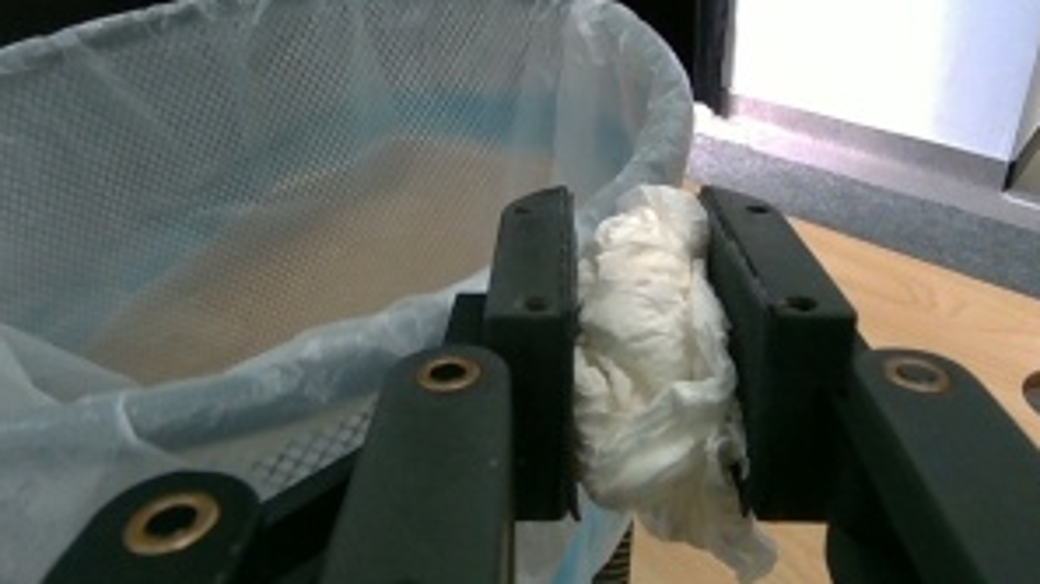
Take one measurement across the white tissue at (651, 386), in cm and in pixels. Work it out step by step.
Real size ≈ 4.3 cm
Edges: (616, 213), (683, 539)
Apparent size = √((683 - 616)² + (539 - 213)²) = 333 px
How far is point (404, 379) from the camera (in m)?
0.069
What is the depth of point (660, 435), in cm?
8.1
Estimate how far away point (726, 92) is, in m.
2.044
